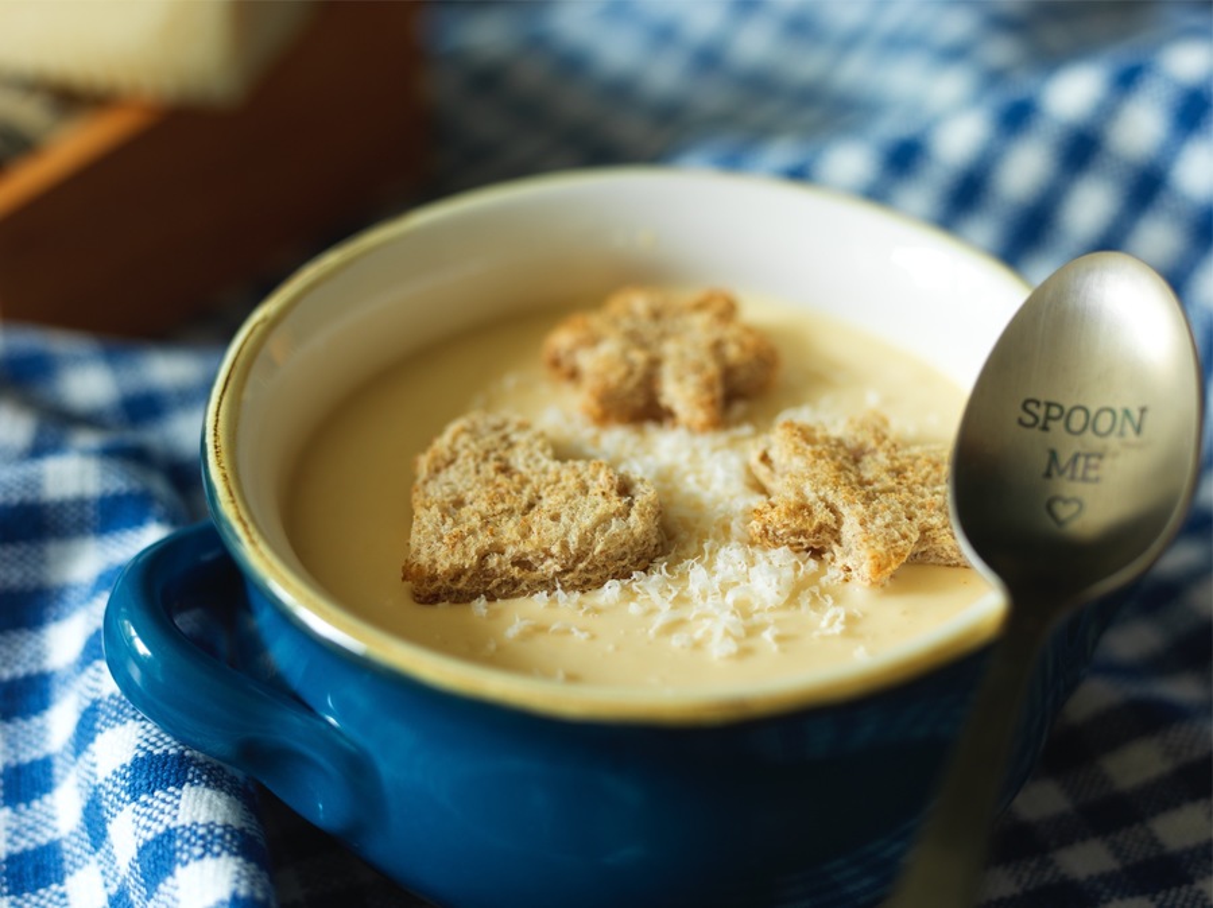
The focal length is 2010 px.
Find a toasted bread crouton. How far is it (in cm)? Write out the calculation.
Pixel: (522, 517)
Edges: (414, 509), (659, 526)
Size in pixels = sqrt((659 - 414)^2 + (526 - 509)^2) = 246 px
Physical size ≈ 3.6 cm
Distance = focal length * physical size / size in pixels = 2010 * 3.6 / 246 = 29.4 cm
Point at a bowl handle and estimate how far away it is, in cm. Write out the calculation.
Pixel: (224, 689)
Edges: (121, 573), (356, 829)
Size in pixels = sqrt((356 - 121)^2 + (829 - 573)^2) = 348 px
Physical size ≈ 4.8 cm
Distance = focal length * physical size / size in pixels = 2010 * 4.8 / 348 = 27.7 cm
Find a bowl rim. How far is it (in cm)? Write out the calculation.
Pixel: (512, 683)
Edges: (209, 414), (991, 636)
Size in pixels = sqrt((991 - 209)^2 + (636 - 414)^2) = 813 px
Physical size ≈ 10.4 cm
Distance = focal length * physical size / size in pixels = 2010 * 10.4 / 813 = 25.7 cm
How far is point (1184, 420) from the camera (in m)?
0.277
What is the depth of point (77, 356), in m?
0.405
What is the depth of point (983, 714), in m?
0.256
